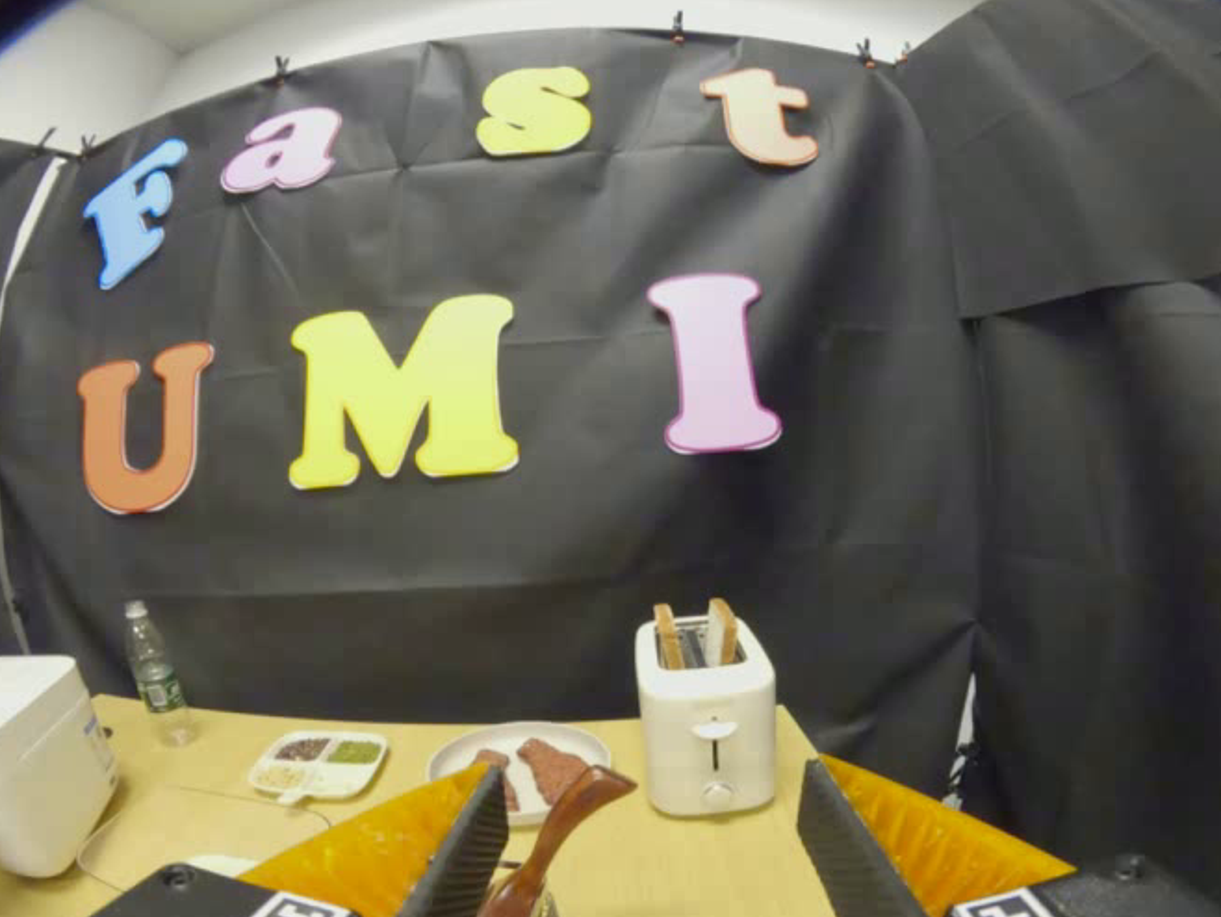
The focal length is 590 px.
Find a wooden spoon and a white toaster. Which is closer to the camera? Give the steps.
Wooden spoon: at (604, 786), depth ≈ 32.6 cm
White toaster: at (702, 702), depth ≈ 50.4 cm
Compare the depths: 32.6 < 50.4
Answer: wooden spoon
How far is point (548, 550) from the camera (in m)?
0.841
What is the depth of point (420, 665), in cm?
83.1
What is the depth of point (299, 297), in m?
0.772
